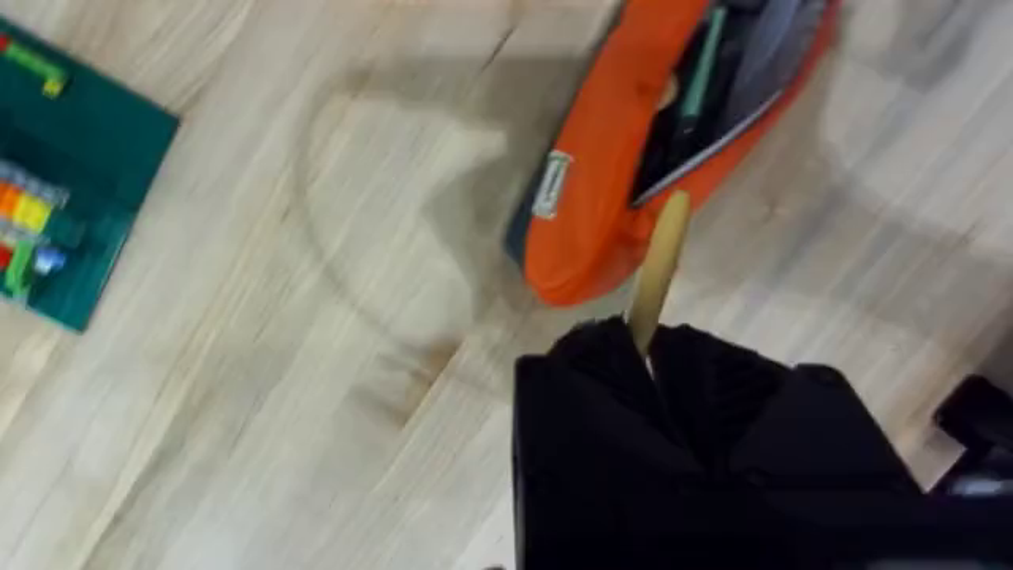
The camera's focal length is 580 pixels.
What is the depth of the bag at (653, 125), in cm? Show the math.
Actual span: about 9.2 cm
Endpoints: (584, 79), (725, 173)
Span in pixels = sqrt((725 - 584)^2 + (173 - 79)^2) = 169 px
Depth = focal length * actual span / span in pixels = 580 * 9.2 / 169 = 31.6 cm
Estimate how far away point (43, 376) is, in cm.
39.7
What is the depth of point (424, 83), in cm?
36.7
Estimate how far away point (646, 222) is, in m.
0.30
